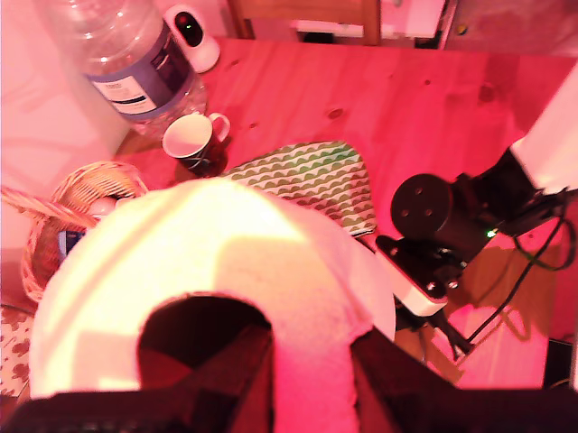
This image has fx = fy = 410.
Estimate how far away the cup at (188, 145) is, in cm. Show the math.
True span: about 9.4 cm
Endpoints: (163, 145), (223, 145)
Span in pixels = 223 - 163 = 60 px
Distance from the camera = focal length * true span / span in pixels = 410 * 9.4 / 60 = 64.2 cm
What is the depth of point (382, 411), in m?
0.08
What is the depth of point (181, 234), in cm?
10.9
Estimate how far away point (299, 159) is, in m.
0.61
